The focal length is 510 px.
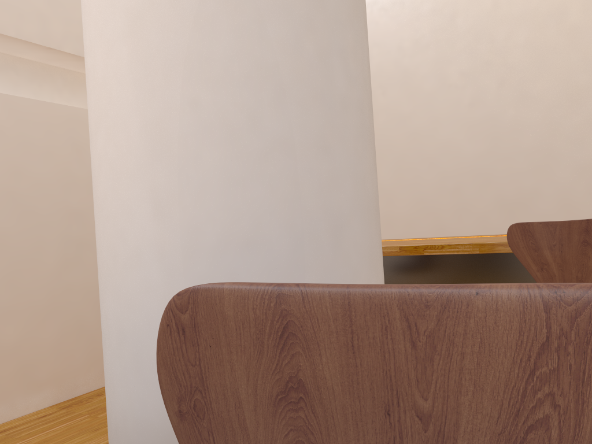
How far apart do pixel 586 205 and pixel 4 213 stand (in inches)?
164

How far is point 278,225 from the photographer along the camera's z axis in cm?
60

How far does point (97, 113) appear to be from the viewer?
667 millimetres

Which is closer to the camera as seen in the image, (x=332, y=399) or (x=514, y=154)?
(x=332, y=399)

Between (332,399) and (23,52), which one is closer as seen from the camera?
(332,399)

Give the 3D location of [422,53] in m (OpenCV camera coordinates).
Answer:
(1.21, -1.61, 4.89)

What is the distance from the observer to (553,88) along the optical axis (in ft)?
14.2

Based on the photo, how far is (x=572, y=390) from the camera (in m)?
0.28

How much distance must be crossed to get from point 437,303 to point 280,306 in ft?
0.39

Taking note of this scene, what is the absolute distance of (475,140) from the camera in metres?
4.67

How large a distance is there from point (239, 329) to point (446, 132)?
4718 millimetres

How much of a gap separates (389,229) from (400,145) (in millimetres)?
840

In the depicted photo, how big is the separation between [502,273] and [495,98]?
2.27 metres

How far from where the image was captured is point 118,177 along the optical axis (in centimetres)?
64

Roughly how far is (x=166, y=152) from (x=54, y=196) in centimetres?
202

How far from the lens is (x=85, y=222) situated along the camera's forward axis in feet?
8.22

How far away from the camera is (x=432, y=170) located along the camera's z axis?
488cm

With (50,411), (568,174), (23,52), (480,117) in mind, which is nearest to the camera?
(50,411)

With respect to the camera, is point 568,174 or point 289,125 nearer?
point 289,125

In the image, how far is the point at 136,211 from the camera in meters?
0.62

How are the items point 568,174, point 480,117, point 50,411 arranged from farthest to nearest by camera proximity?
point 480,117 > point 568,174 > point 50,411

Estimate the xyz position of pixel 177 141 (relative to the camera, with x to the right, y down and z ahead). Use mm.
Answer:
(-138, -93, 596)

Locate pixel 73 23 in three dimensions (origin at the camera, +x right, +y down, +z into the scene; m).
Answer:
(-1.09, -0.97, 2.51)
